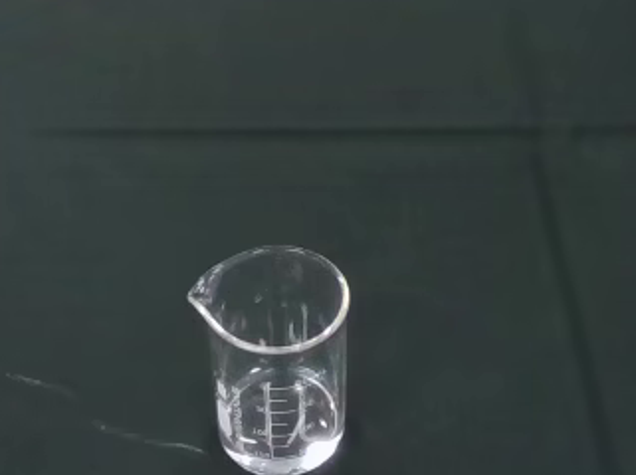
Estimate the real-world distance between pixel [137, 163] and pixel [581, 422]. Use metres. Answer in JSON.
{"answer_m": 0.331}
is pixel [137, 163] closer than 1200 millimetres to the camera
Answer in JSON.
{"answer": true}
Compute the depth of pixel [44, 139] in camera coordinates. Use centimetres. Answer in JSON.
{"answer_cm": 80.3}
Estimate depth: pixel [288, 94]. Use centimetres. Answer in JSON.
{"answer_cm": 84.0}
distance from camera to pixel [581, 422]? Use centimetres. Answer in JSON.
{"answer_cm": 62.7}
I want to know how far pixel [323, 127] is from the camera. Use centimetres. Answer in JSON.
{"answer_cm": 81.1}
